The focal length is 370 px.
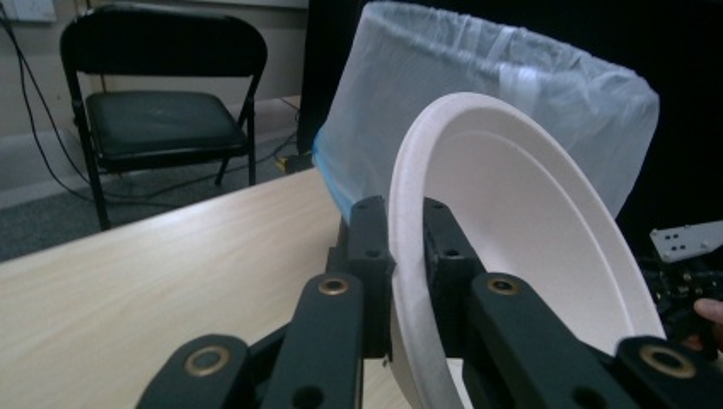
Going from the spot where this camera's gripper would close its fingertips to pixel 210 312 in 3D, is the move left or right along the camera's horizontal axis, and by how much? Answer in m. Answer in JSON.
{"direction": "left", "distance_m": 0.152}

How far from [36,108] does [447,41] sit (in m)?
1.435

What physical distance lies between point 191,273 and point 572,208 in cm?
34.5

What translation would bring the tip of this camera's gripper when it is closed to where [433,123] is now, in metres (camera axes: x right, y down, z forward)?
(0.015, -0.036, 0.014)

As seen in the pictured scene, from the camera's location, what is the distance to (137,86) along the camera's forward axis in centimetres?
141.5

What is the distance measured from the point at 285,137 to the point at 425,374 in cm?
211.5

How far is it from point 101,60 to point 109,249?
25.65 inches

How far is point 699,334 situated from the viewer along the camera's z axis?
371 mm

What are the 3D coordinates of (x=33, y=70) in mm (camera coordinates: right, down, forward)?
(-1032, -422, 1155)

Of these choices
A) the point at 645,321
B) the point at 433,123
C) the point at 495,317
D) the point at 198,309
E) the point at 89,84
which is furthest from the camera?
the point at 89,84

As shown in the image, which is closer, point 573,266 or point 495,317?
point 495,317

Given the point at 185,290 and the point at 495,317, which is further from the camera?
the point at 185,290

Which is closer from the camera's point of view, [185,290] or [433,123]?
[433,123]

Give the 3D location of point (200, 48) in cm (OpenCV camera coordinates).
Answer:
(-39.2, -38.0, 89.3)

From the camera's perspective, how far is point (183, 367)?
5.4cm

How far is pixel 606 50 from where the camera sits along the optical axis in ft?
3.048

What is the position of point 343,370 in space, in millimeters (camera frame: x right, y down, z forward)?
(-3, 23, 52)

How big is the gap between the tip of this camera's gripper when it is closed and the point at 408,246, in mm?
27

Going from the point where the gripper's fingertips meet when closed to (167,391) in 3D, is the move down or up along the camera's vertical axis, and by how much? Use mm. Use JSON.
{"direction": "down", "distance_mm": 18}

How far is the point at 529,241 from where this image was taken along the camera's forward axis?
20.0cm

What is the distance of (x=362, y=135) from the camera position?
0.948 feet

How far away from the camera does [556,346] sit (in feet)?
0.183

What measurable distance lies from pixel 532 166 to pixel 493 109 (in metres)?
0.044

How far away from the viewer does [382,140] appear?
0.898 feet

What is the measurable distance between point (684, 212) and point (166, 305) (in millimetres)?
1125

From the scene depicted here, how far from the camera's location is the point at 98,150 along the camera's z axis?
0.942m

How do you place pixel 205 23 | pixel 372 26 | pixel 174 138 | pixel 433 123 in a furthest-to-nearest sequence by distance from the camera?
pixel 174 138 → pixel 205 23 → pixel 372 26 → pixel 433 123
